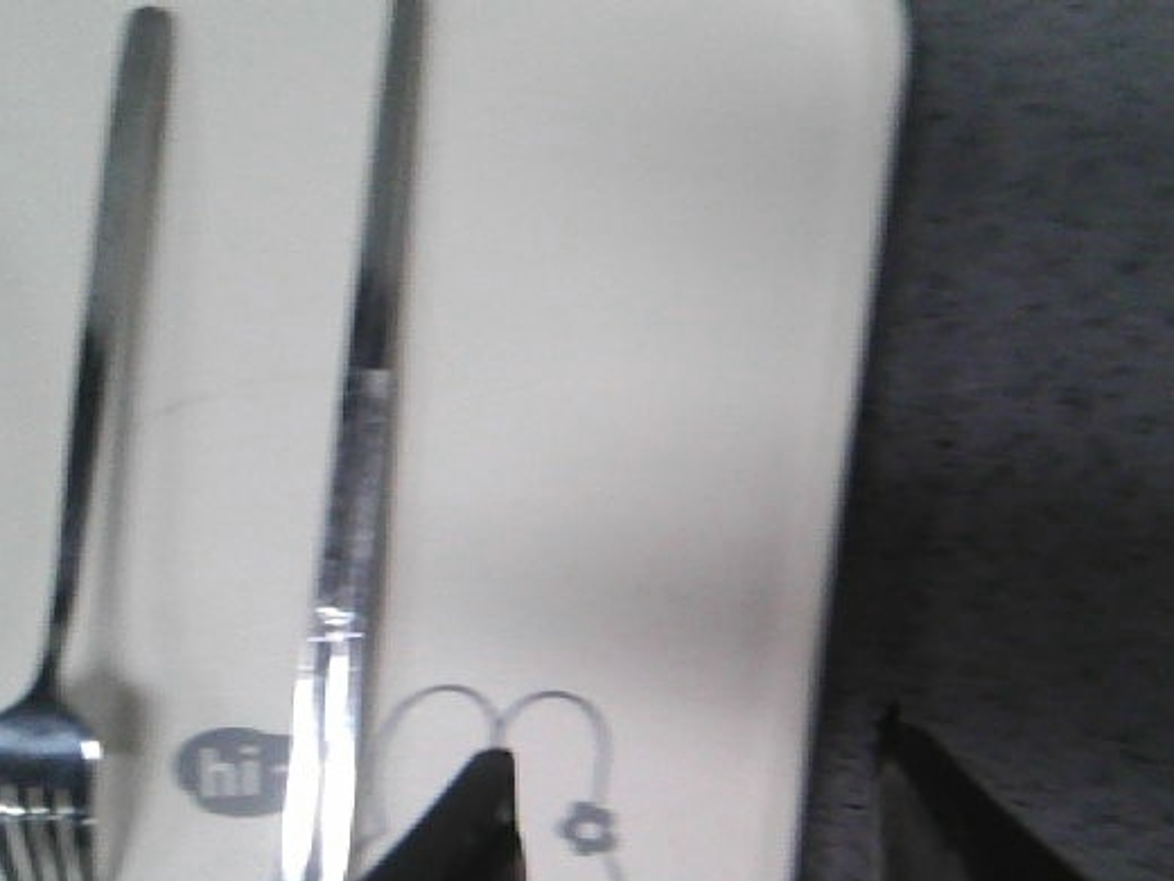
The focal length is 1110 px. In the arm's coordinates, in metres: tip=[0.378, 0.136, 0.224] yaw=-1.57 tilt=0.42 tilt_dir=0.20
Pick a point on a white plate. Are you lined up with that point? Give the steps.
White plate: at (649, 204)
Going straight down, the gripper lands at: (750, 700)
Error right in the picture: about -0.018 m
Error up in the picture: about 0.101 m
Picture right, in the arm's axes = (cos(yaw), sin(yaw)) = (cos(-1.57), sin(-1.57)) = (0.001, -1.000)
Picture up, in the arm's axes = (-sin(yaw), cos(yaw)) = (1.000, 0.001)
Move = error right * picture right + error up * picture up = -0.018 * (0.001, -1.000) + 0.101 * (1.000, 0.001) = (0.101, 0.018) m
New position = tip + move = (0.378, 0.136) + (0.101, 0.018) = (0.479, 0.154) m
Length of the move = sqrt(0.101^2 + 0.018^2) = 0.103 m
Lined up (within 0.02 m)? 0.103 >= 0.02, so no
